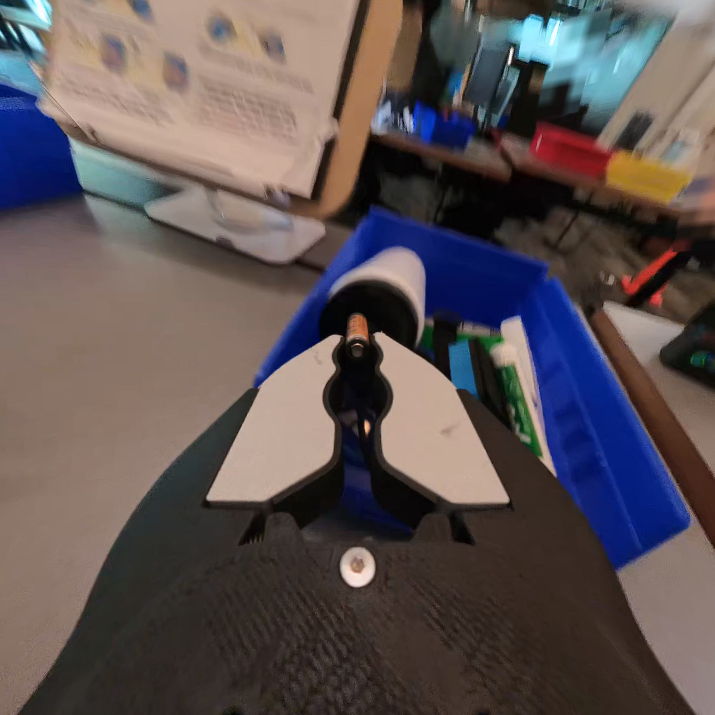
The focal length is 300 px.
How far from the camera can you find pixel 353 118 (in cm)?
29.9

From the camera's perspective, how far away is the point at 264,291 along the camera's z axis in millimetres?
357

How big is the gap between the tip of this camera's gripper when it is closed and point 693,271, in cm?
539.9

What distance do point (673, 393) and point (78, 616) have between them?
0.565 m

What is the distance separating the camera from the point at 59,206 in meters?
0.387

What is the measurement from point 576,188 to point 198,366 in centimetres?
171.6

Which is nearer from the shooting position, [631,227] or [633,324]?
[633,324]

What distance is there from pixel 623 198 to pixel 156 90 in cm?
164.9

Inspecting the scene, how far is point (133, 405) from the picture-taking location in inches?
8.83

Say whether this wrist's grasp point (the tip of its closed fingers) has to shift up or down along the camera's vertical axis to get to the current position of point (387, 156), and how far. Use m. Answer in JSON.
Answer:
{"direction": "up", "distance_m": 0.964}

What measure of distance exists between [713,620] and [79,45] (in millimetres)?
717

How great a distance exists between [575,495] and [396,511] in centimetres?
18.1

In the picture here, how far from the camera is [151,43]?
0.958ft

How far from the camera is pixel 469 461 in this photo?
72mm

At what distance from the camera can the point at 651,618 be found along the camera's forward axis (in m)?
0.199

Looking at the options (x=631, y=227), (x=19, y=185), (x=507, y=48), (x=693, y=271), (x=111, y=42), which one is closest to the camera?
(x=111, y=42)

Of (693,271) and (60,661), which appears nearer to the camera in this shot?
(60,661)

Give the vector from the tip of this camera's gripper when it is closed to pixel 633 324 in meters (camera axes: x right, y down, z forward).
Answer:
(0.435, -0.043, 0.328)

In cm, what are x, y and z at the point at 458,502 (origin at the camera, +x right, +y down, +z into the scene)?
(2.1, 3.1, 6.4)

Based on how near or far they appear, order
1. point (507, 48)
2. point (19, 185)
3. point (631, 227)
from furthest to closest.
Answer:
point (507, 48), point (631, 227), point (19, 185)

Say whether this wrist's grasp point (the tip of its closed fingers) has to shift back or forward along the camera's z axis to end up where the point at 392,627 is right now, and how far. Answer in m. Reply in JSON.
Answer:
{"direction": "back", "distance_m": 0.101}

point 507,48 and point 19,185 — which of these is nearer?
point 19,185

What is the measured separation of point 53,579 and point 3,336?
0.203 m

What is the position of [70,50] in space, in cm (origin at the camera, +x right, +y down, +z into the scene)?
(-28.5, -30.4, 29.7)

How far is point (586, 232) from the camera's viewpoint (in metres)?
3.689

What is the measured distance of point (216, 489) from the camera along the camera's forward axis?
0.066 metres

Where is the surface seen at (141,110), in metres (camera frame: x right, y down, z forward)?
(-0.218, -0.250, 0.303)
